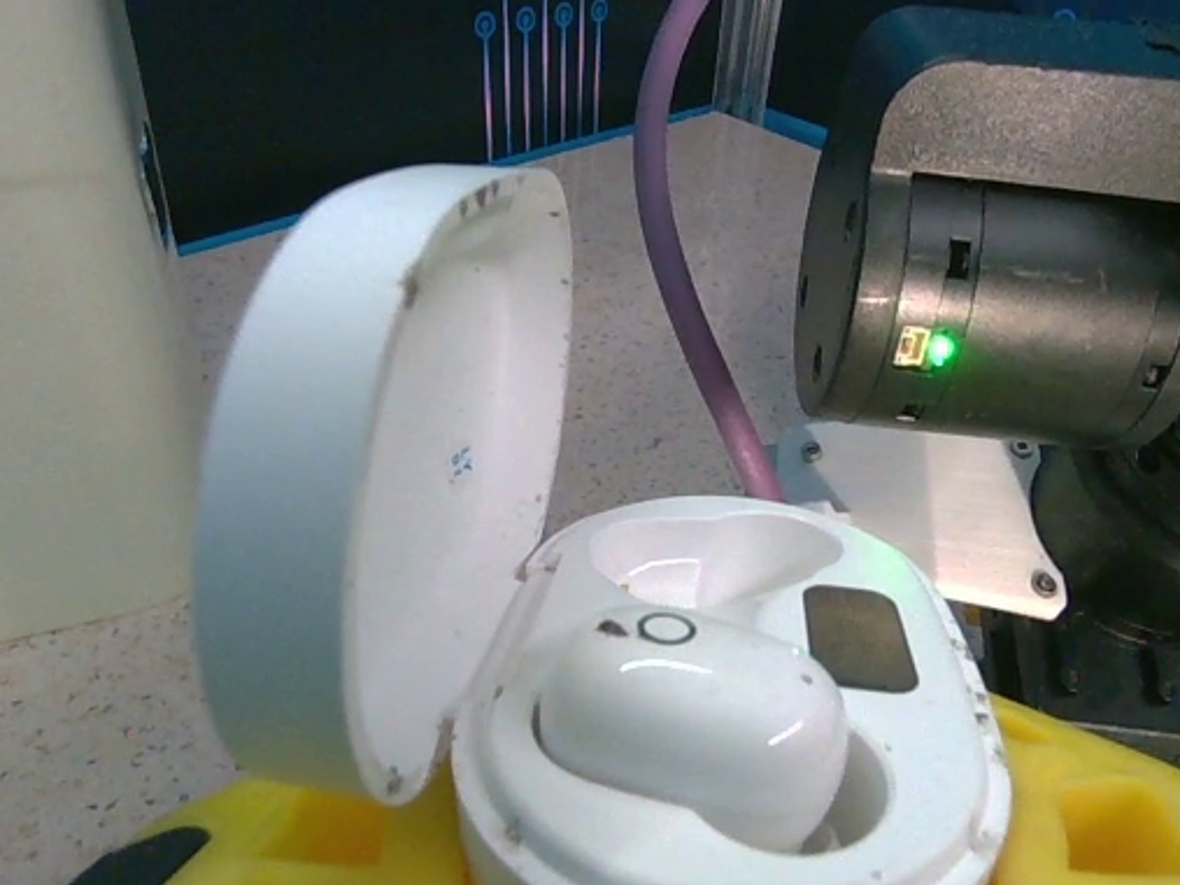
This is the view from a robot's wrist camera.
[request] The lid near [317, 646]: which way does the glossy white earbud have to move to get there, right or left?
a) left b) right
[reply] a)
[request] Is the glossy white earbud on the right-hand or left-hand side of the charging case near [385, 609] in this picture?
a) right b) left
[reply] a)
[request] Is the gripper opening of 0.03 m wide enough to fit around the glossy white earbud?
a) Yes b) No
[reply] a)
